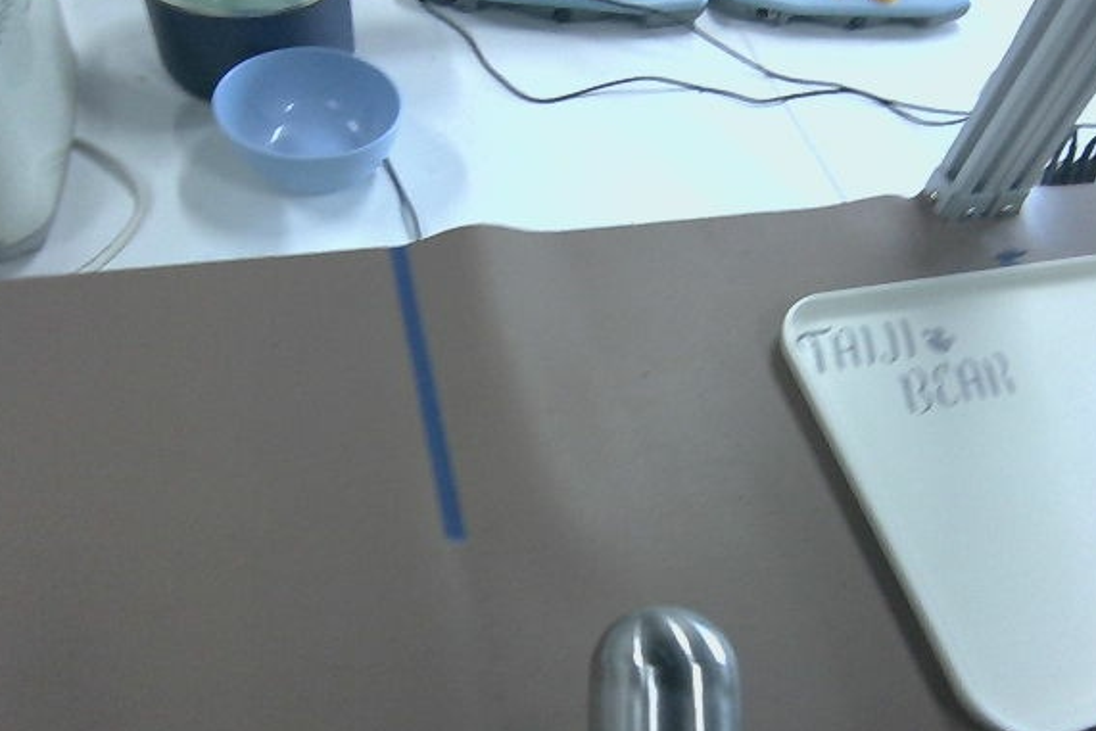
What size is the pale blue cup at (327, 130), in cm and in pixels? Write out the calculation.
True size ≈ 13.0 cm
Edge pixels: (254, 57), (371, 174)
Apparent size = √((371 - 254)² + (174 - 57)²) = 165 px
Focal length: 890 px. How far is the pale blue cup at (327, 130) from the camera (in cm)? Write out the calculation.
Distance from the camera = focal length × true size / apparent size = 890 × 13.0 / 165 = 70.1 cm
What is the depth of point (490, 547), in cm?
41.8
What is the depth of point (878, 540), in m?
0.459
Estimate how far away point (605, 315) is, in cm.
51.8
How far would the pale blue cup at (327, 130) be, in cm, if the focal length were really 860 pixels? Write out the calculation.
Distance from the camera = focal length × true size / apparent size = 860 × 13.0 / 165 = 67.8 cm
